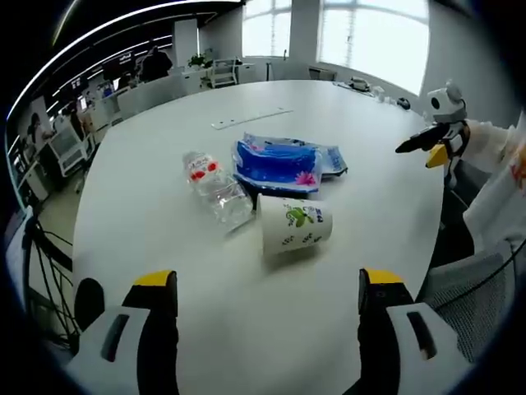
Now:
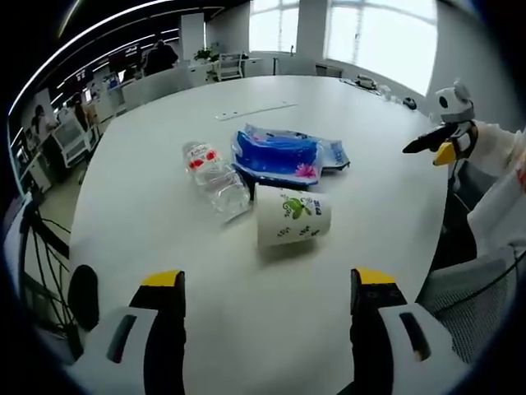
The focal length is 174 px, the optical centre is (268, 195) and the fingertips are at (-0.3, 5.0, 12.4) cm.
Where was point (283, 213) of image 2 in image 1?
[287, 222]
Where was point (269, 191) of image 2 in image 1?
[273, 201]
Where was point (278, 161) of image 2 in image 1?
[277, 170]
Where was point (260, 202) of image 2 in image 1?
[265, 212]
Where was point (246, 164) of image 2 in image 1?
[247, 174]
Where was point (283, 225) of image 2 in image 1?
[287, 233]
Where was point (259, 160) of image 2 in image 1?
[259, 169]
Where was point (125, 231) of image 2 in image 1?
[126, 242]
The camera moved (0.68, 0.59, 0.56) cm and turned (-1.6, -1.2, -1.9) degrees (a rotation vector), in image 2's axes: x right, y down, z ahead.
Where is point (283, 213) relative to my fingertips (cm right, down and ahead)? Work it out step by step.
Match in image 1: (287, 222)
Lens distortion: small
Without the rotation = (287, 222) rotated by (1.6, 1.2, 1.9) degrees = (290, 218)
Disparity in x = 290 − 283 = 7 px, too small to triangulate
Depth by eye ≈ 17.0 cm
Right of the camera = (x − centre x) × depth / focal length = (283 − 268) × 17.0 / 174 = 1.5 cm
Down from the camera = (y − centre y) × depth / focal length = (213 − 195) × 17.0 / 174 = 1.8 cm
Offset = (right, down, depth) − fingertips = (1.5, 1.8, 17.0) − (-0.3, 5.0, 12.4) = (1.8, -3.2, 4.6) cm
Would the fingertips close on that exact spot? no
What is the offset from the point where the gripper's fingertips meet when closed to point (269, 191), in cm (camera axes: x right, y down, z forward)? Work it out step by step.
Match in image 1: (273, 201)
Lens distortion: small
Without the rotation = (273, 201) rotated by (1.6, 1.2, 1.9) degrees = (277, 196)
Disparity in x = 277 − 269 = 8 px, too small to triangulate
Depth by eye ≈ 18.0 cm
Right of the camera = (x − centre x) × depth / focal length = (269 − 268) × 18.0 / 174 = 0.1 cm
Down from the camera = (y − centre y) × depth / focal length = (191 − 195) × 18.0 / 174 = -0.4 cm
Offset = (right, down, depth) − fingertips = (0.1, -0.4, 18.0) − (-0.3, 5.0, 12.4) = (0.4, -5.4, 5.6) cm
Would the fingertips close on that exact spot? no
